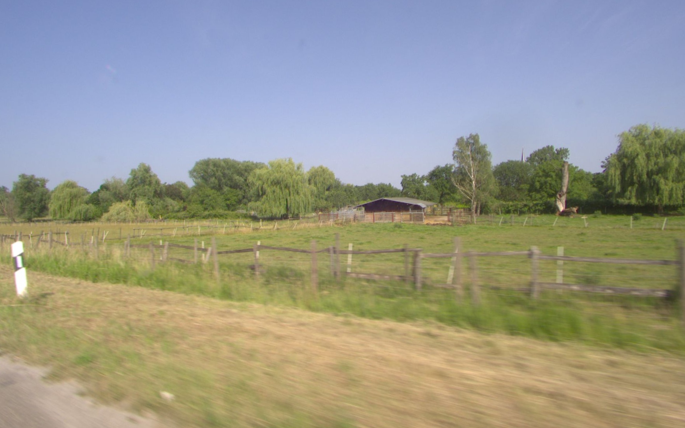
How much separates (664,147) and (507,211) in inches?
892

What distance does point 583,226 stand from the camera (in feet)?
154

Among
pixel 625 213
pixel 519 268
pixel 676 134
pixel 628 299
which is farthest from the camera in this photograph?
pixel 625 213

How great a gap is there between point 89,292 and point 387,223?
52.3 meters

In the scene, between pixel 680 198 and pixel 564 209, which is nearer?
pixel 680 198

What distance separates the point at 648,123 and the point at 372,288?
65104mm

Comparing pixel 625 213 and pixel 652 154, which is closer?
pixel 652 154

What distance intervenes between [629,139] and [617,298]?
6131cm

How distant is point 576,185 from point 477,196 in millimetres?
29752

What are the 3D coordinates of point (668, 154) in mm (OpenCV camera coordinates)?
(44805, -7799, 53395)

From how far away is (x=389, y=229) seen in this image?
164 ft

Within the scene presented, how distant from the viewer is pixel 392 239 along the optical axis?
122ft

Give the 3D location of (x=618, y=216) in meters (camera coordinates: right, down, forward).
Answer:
(40.54, 0.34, 56.87)

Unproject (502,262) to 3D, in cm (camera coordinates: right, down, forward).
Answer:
(832, 242, 2003)

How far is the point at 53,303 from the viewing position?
20.8 ft

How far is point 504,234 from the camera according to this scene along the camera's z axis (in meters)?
40.2

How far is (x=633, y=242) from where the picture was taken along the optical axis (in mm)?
29715

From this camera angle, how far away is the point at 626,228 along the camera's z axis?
140 ft

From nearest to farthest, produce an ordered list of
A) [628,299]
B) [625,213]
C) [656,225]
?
[628,299], [656,225], [625,213]

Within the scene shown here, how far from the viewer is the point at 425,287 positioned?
10.1 metres

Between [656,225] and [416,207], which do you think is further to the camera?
[416,207]

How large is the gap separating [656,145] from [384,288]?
61.4 m

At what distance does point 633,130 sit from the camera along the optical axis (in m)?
58.4
